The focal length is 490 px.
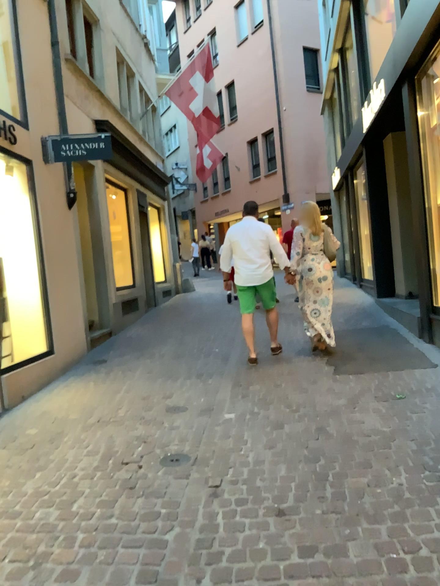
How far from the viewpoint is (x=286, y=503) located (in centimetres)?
247

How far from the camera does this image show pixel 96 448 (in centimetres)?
335

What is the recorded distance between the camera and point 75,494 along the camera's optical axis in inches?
109

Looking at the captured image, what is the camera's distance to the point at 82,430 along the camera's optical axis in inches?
146

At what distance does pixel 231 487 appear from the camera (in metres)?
2.71

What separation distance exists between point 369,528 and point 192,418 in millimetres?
1835

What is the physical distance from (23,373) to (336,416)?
117 inches

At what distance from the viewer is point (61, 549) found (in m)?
2.28

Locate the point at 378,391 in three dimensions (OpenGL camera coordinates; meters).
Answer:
(1.27, -0.84, -3.94)

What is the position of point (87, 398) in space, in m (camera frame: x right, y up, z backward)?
(-1.20, -1.02, -4.49)

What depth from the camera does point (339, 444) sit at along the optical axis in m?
3.08

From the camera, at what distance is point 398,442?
3012 mm

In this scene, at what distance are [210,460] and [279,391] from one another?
4.39ft

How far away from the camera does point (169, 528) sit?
2.38 meters

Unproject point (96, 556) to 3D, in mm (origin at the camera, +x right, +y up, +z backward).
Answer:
(-552, -1215, -2213)

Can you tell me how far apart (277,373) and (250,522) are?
251 cm
